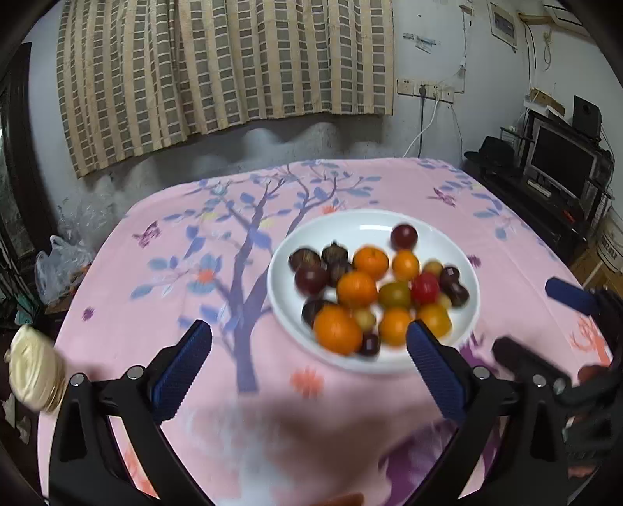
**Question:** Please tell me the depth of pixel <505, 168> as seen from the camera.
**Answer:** ~31.0 inches

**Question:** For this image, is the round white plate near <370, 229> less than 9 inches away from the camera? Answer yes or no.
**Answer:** No

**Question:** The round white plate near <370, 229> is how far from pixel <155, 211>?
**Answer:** ~17.6 inches

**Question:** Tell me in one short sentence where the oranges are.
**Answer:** The oranges are on a white plate, among other fruit.

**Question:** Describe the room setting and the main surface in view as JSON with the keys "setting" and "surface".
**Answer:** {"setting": "indoor room with a curtain and a computer desk", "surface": "table with a pink tree-print cloth"}

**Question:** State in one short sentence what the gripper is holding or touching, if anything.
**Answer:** The gripper's jaws are open and it isn't holding anything.

